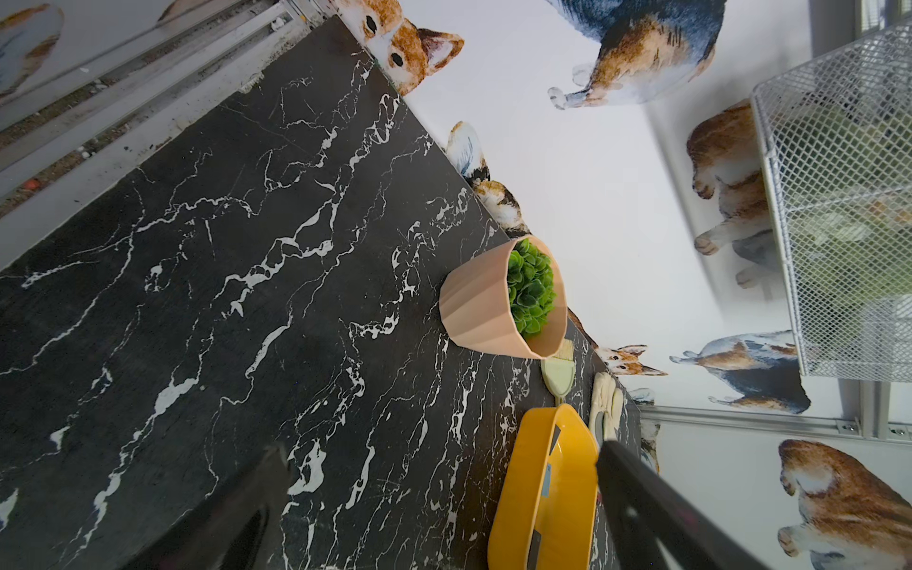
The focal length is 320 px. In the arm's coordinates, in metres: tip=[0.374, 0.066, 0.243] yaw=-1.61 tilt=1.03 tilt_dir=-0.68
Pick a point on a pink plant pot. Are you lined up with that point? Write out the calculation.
Pink plant pot: pixel (476, 315)
Where the gripper would land if lowered vertically: (238, 410)
Offset right in the image ≈ 0.202 m
Offset up in the image ≈ 0.086 m
Image right, in the arm's axes = (cos(yaw), sin(yaw)) = (cos(-1.61), sin(-1.61)) = (-0.039, -0.999)
Image up, in the arm's axes = (-sin(yaw), cos(yaw)) = (0.999, -0.039)
Move = offset right × image right + offset up × image up = 0.202 × (-0.039, -0.999) + 0.086 × (0.999, -0.039) = (0.078, -0.205) m
Goal = tip + move = (0.374, 0.066) + (0.078, -0.205) = (0.452, -0.139) m
Length of the move = √(0.078² + (-0.205)²) = 0.219 m
Lined up (within 0.02 m)? 0.219 ≥ 0.02, so no
